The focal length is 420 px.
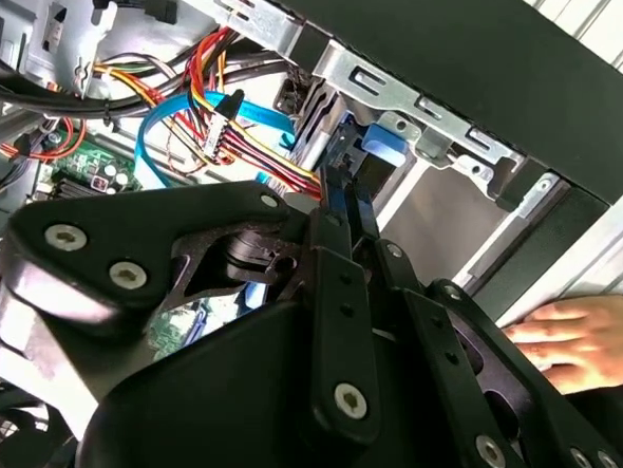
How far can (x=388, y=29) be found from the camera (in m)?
0.122

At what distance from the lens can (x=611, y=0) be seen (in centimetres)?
27.6

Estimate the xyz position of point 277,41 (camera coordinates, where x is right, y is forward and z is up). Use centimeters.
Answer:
(-1.1, 12.7, 5.9)

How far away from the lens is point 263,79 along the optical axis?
286 mm

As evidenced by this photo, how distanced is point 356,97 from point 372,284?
62 mm

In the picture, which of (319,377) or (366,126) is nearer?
(319,377)

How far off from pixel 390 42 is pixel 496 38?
0.032 m

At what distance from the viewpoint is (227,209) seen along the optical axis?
0.328ft

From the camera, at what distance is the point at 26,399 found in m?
0.349

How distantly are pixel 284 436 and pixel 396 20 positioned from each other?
0.114m

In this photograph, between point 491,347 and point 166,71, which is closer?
point 491,347

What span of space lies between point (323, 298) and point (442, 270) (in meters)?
0.156

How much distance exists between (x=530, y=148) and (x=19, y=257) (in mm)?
147

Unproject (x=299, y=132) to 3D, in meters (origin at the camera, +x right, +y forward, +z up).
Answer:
(-0.006, 0.222, 0.054)

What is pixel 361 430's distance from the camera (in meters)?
0.062

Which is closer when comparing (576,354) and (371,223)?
(371,223)

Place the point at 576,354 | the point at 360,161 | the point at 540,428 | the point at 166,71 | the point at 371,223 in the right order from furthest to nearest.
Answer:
the point at 576,354
the point at 166,71
the point at 360,161
the point at 371,223
the point at 540,428

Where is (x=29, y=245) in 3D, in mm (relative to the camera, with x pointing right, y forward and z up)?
(-45, 65, -2)

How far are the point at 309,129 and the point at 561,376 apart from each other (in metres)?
0.355

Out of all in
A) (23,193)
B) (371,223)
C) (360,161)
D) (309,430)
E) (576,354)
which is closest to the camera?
(309,430)

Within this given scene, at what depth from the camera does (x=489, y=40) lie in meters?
0.124

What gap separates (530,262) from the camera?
0.167 metres

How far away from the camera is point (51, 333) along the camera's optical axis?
6.6cm
